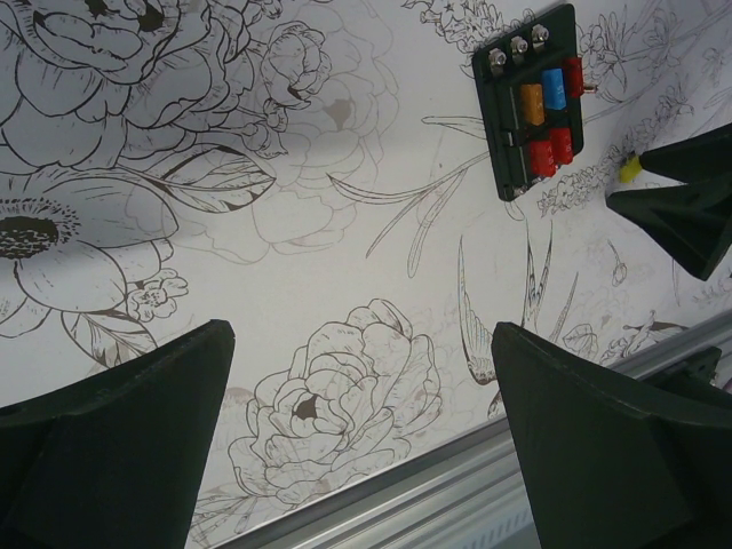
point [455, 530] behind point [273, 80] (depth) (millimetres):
198
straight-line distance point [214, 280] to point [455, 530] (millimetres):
313
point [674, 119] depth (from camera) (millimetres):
330
